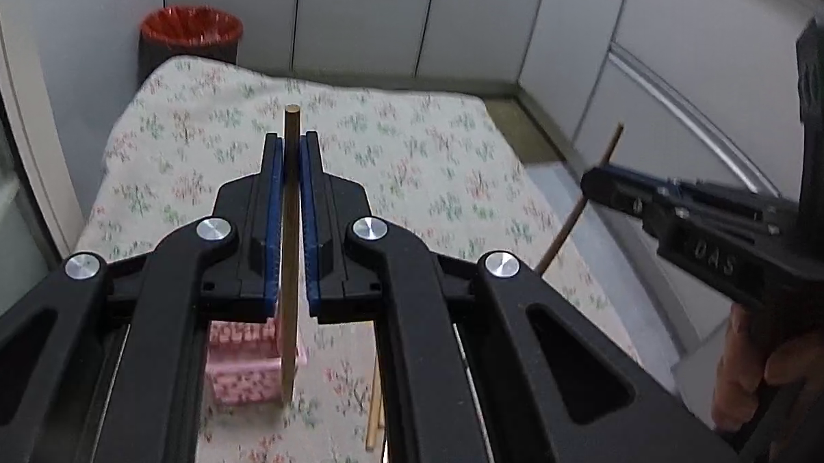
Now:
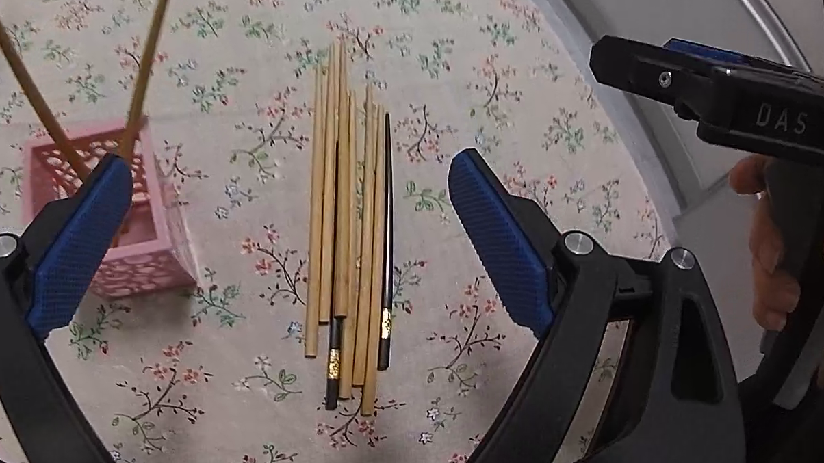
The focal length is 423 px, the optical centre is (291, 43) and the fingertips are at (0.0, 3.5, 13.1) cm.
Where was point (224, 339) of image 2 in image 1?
[306, 435]
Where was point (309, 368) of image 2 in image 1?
[368, 457]
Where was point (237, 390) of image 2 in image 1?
out of view
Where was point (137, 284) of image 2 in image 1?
[243, 394]
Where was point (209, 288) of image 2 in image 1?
[298, 401]
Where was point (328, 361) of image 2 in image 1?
[382, 453]
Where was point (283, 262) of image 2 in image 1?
[354, 386]
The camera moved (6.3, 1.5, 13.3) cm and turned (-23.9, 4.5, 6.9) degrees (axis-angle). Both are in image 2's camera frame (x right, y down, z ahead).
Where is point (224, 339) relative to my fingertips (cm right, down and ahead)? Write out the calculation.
Match in image 1: (306, 435)
Lens distortion: too large to triangulate
Estimated depth: about 21.1 cm
Right of the camera: about -4.1 cm
Down from the camera: about 18.2 cm
Offset = (right, down, depth) - fingertips = (-4.1, 18.2, 21.1) - (0.0, 3.5, 13.1) = (-4.1, 14.7, 8.0) cm
Would closing now pinch that exact spot? no
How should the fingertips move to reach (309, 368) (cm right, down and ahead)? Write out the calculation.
Match in image 1: (368, 457)
Lens distortion: too large to triangulate
Estimated depth: about 19.9 cm
Right of the camera: about 1.1 cm
Down from the camera: about 19.6 cm
Offset = (right, down, depth) - fingertips = (1.1, 19.6, 19.9) - (0.0, 3.5, 13.1) = (1.1, 16.1, 6.8) cm
Would closing now pinch that exact spot? no
